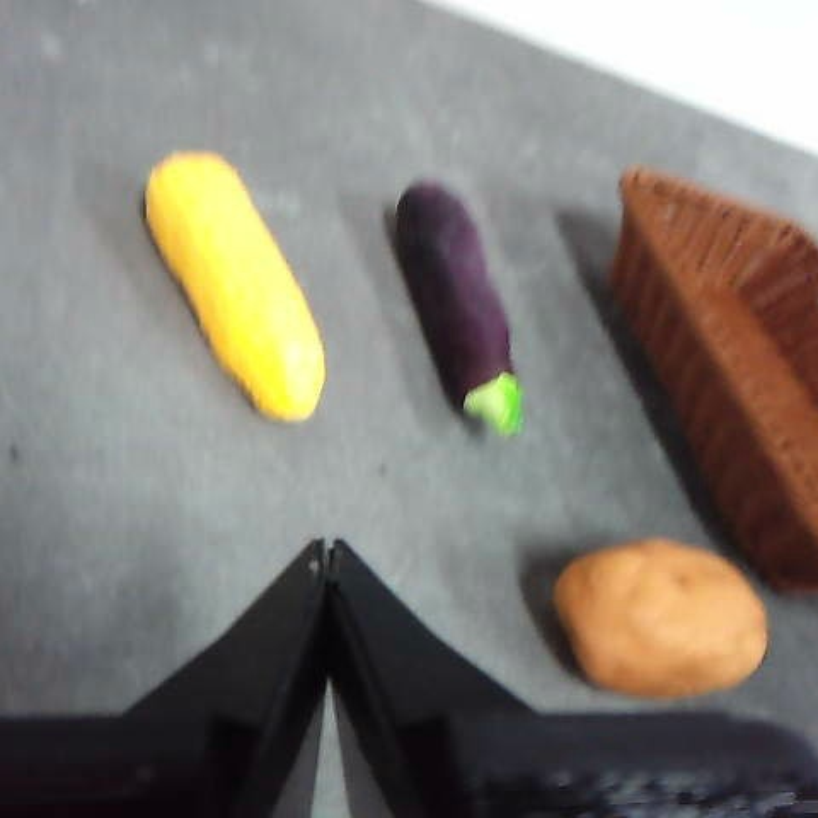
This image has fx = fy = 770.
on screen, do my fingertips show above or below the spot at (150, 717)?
Above.

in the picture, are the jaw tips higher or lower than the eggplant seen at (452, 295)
Lower.

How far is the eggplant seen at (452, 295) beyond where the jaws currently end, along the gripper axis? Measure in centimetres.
26.1 cm.

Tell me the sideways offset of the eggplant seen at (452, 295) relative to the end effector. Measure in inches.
Right by 2.4 in.

